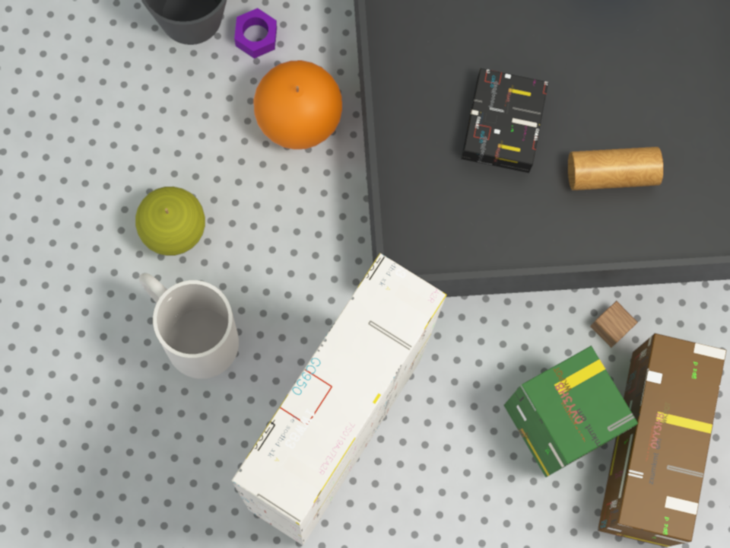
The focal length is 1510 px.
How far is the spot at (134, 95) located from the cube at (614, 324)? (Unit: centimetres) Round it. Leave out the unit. 50
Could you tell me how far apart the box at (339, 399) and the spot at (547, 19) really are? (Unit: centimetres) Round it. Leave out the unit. 55
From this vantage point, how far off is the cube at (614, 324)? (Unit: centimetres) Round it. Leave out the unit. 139
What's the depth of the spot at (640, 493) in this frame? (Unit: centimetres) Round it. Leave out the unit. 128
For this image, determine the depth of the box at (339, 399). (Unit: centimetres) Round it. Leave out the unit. 109
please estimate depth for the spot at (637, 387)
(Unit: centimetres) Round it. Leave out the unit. 134
